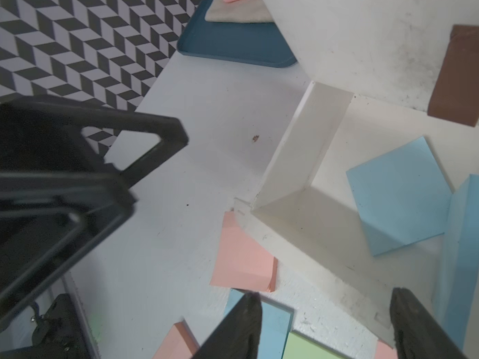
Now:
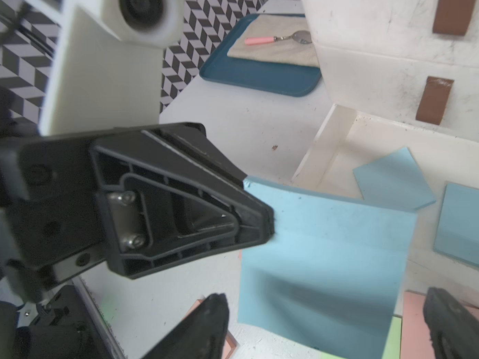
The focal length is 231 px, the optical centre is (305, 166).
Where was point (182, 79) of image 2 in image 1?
[166, 55]
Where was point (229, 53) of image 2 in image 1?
[207, 17]
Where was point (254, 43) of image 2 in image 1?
[235, 0]
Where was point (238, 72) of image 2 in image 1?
[219, 40]
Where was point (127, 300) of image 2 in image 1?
[111, 317]
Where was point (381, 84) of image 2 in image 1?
[369, 48]
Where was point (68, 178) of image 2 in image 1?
out of view
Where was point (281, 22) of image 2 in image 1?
out of view
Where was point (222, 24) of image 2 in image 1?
out of view
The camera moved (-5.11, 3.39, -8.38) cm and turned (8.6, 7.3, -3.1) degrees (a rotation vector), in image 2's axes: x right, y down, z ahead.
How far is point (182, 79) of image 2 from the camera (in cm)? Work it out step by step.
In image 1: (166, 55)
Lens distortion: small, but non-square pixels can throw off triangulation
Depth by eye ≈ 55.7 cm
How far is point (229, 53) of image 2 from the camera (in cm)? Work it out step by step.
In image 1: (207, 17)
Lens distortion: small, but non-square pixels can throw off triangulation
Depth by eye ≈ 51.9 cm
